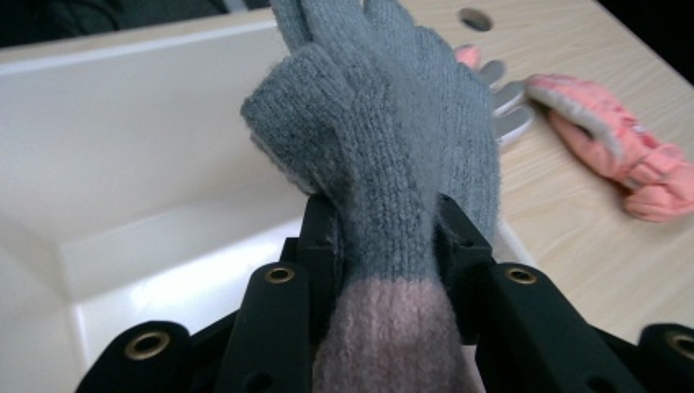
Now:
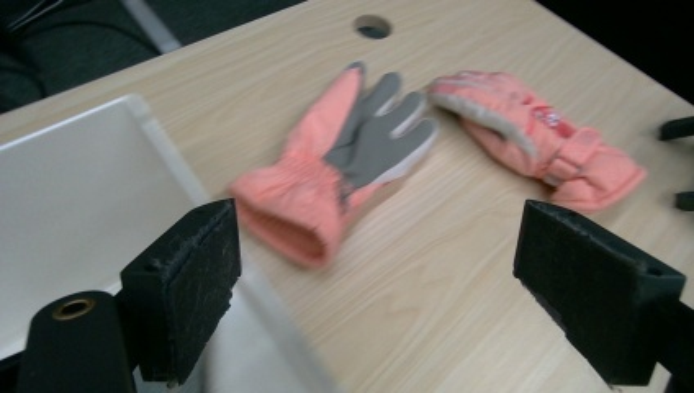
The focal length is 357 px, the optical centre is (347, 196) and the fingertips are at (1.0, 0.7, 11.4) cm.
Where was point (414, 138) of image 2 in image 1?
[513, 120]
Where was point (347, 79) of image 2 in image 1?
[467, 54]
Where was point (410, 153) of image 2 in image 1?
[504, 134]
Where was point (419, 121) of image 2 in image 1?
[516, 108]
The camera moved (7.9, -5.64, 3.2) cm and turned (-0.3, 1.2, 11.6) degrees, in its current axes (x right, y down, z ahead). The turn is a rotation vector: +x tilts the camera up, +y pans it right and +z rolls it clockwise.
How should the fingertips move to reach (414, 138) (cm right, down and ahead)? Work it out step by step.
Same point in image 1: (513, 120)
Lens distortion: small
With the camera's turn undone = (513, 120) rotated by (0.3, -1.2, -11.6) degrees = (486, 88)
Disparity in x = 486 − 414 = 72 px
Pixels from centre = 486 − 347 = 139 px
Depth = (focal length × move right − pixels from centre × move ahead) ÷ disparity = (357 × 7.9 − 139 × 3.2) ÷ 72 = (2820.3 − 444.8) ÷ 72 = 2375.5 ÷ 72 = 33.0 cm
Right of the camera = (x − centre x) × depth ÷ focal length = (414 − 347) × 33.0 ÷ 357 = 6.2 cm
Down from the camera = (y − centre y) × depth ÷ focal length = (138 − 196) × 33.0 ÷ 357 = -5.4 cm
Offset = (right, down, depth) − fingertips = (6.2, -5.4, 33.0) − (1.0, 0.7, 11.4) = (5.2, -6.1, 21.6) cm
Would the fingertips close on that exact spot? no
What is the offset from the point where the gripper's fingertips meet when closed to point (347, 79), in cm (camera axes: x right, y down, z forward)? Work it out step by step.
Same point in image 1: (467, 54)
Lens distortion: small
With the camera's turn undone = (467, 54) rotated by (0.3, -1.2, -11.6) degrees = (428, 32)
Disparity in x = 428 − 347 = 81 px
Pixels from centre = 428 − 347 = 81 px
Depth = (focal length × move right − pixels from centre × move ahead) ÷ disparity = (357 × 7.9 − 81 × 3.2) ÷ 81 = (2820.3 − 259.2) ÷ 81 = 2561.1 ÷ 81 = 31.6 cm
Right of the camera = (x − centre x) × depth ÷ focal length = (347 − 347) × 31.6 ÷ 357 = 0.0 cm
Down from the camera = (y − centre y) × depth ÷ focal length = (79 − 196) × 31.6 ÷ 357 = -10.4 cm
Offset = (right, down, depth) − fingertips = (0.0, -10.4, 31.6) − (1.0, 0.7, 11.4) = (-1.0, -11.1, 20.2) cm
Would the fingertips close on that exact spot? no
